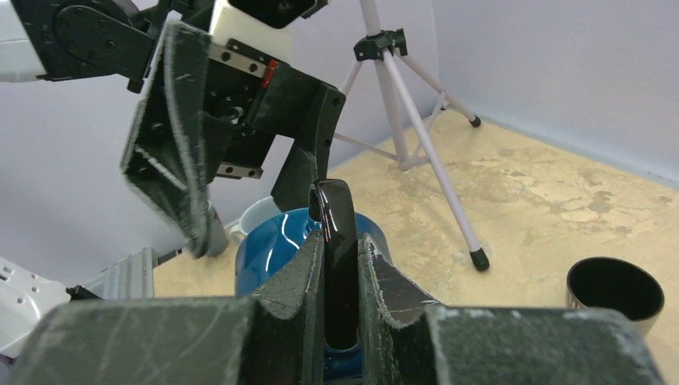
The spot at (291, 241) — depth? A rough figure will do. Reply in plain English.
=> The camera's distance to the spot at (291, 241) comes out to 16 cm.
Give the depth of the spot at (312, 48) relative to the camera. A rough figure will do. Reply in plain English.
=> The depth of the spot at (312, 48) is 65 cm.
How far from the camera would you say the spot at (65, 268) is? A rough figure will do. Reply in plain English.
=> From the viewpoint of this photo, the spot at (65, 268) is 63 cm away.
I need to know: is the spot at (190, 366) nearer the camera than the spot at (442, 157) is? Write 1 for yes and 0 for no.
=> 1
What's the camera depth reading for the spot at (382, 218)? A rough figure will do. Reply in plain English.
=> Measured from the camera, the spot at (382, 218) is 57 cm away.
